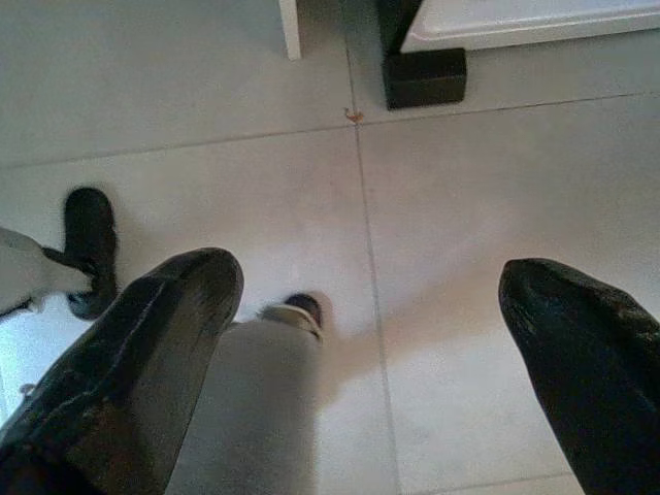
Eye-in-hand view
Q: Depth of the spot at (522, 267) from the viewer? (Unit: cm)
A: Depth: 9.4 centimeters.
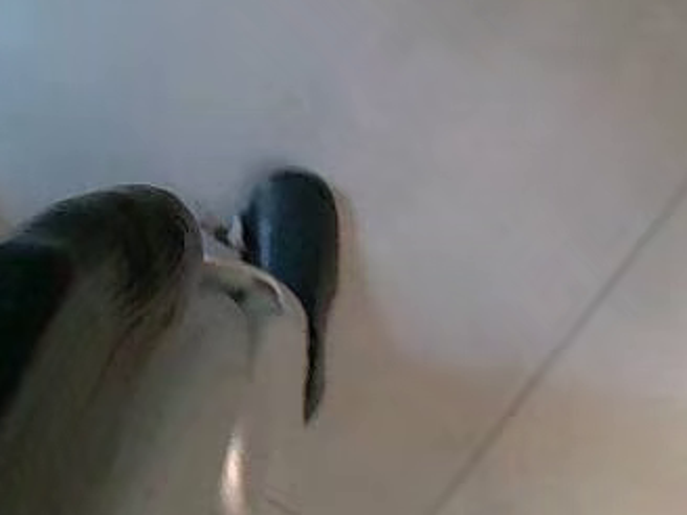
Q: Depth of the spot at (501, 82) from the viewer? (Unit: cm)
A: Depth: 61.1 centimeters.
